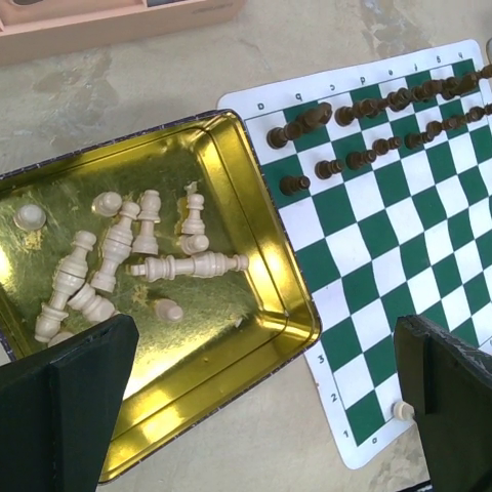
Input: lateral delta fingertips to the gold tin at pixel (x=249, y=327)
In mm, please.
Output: Left: 26 mm.
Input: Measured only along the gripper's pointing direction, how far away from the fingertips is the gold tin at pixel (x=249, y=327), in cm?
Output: Approximately 10.1 cm.
